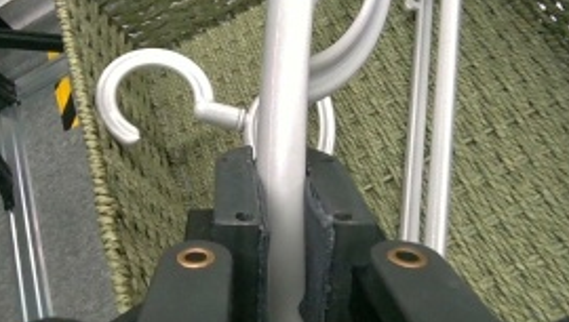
Query: How far into the scene is the spot at (323,173), counting from the camera, in millimeters?
Result: 97
Query: What is the depth value of the spot at (551,200), in millimeters?
Result: 260
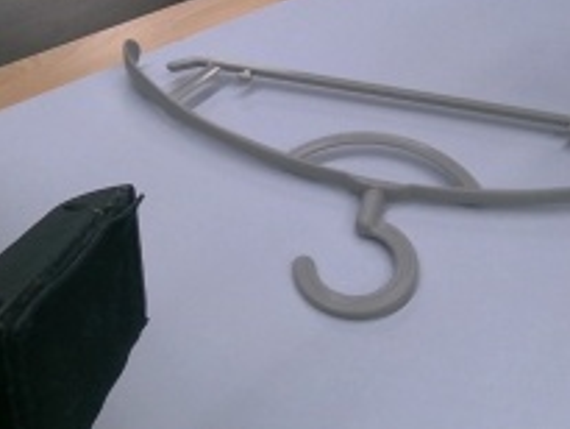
Query: How far into the scene is the spot at (221,310), counting from the camera, in millimeters?
Result: 301
Query: What is the depth value of the spot at (346,257), in millimeters?
Result: 322
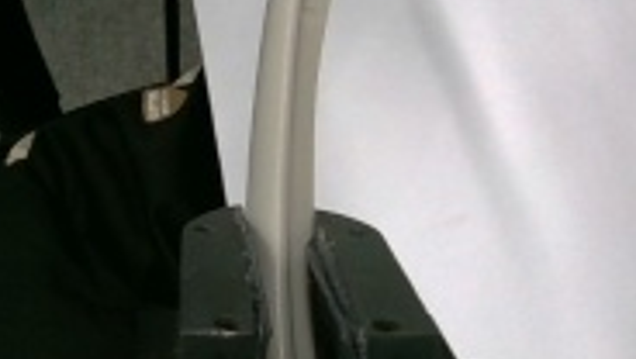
Query: How far into the scene is the spot at (527,74), counting from the camera, in millimeters?
Result: 262
Query: What is the depth value of the spot at (136,281), in millimeters?
Result: 353
